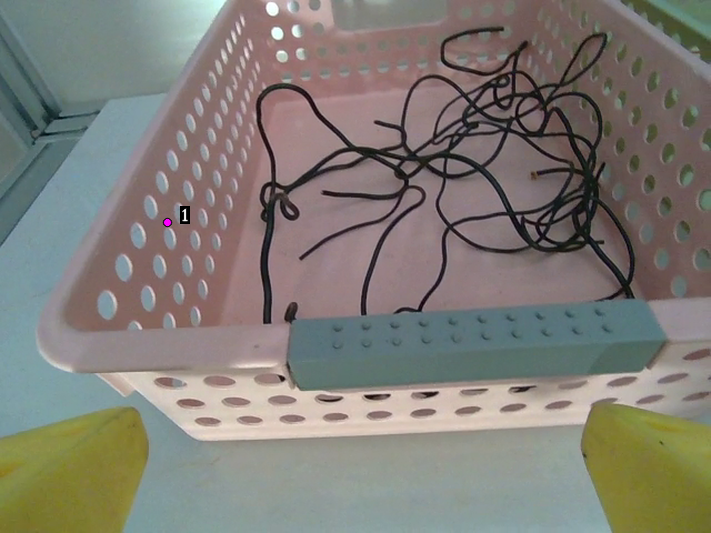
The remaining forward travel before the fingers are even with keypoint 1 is 8.7 cm.
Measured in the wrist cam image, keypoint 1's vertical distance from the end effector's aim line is 1.5 cm up.
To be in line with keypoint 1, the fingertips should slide 7.4 cm left.
